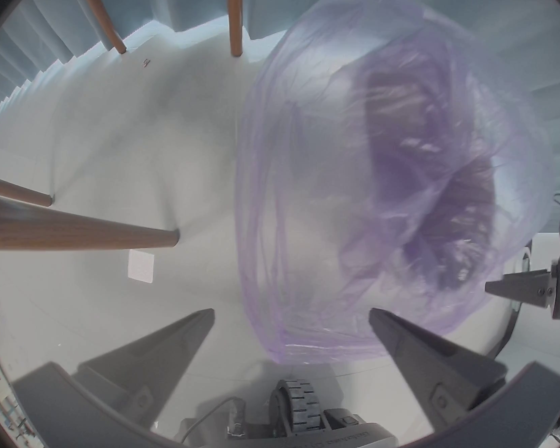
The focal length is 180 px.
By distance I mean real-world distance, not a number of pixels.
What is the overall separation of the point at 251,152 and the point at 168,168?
159mm

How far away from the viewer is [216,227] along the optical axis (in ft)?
0.99

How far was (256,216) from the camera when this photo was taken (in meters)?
0.31

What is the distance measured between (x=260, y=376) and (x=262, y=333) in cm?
12.3

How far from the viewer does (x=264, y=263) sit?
30.8 centimetres

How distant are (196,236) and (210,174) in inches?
4.42

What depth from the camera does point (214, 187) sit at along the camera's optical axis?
0.30 m

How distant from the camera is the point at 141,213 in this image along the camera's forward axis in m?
0.28

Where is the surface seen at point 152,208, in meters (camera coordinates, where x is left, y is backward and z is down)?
(0.234, -0.282, -0.028)

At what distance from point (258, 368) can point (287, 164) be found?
42.5cm

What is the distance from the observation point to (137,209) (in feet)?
0.91

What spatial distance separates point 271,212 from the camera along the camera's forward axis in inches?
12.27

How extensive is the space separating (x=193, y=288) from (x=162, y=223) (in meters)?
0.13

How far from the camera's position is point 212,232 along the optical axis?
0.30 m

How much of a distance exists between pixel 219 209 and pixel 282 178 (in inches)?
4.93

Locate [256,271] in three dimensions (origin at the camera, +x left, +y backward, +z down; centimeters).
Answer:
(4.2, -30.7, 8.6)

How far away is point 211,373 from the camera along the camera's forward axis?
0.972 ft

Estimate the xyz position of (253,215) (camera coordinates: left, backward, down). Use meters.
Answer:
(0.047, -0.307, -0.015)
